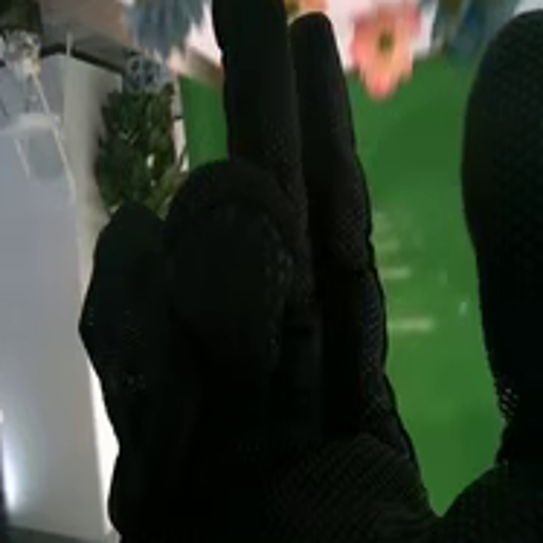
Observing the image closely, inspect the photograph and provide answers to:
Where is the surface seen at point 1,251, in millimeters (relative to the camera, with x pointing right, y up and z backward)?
(-2506, 106, -2959)

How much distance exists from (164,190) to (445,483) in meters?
2.585

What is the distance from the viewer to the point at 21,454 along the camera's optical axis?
315.8 centimetres

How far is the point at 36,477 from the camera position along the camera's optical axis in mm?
3162

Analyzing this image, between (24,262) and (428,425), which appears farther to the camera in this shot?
(24,262)

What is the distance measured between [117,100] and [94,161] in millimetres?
377

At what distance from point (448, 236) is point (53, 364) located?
327.0cm

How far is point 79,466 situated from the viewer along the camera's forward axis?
3076 mm

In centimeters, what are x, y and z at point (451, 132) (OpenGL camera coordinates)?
(63.2, 27.6, -115.1)

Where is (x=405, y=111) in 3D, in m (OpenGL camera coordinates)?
(0.483, 0.326, -1.186)

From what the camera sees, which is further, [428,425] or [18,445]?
[18,445]

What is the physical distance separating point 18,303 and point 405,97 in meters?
3.407

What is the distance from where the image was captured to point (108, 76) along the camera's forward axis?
3006mm

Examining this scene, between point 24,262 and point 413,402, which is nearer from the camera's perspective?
point 413,402

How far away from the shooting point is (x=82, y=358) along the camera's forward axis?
2951 mm

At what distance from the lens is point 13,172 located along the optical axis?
2852 millimetres

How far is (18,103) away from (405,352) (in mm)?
3130

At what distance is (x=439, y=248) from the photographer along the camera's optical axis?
1.203 m

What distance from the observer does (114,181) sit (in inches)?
114.72

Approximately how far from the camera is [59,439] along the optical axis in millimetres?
3080

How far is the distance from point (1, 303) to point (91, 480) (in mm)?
1267
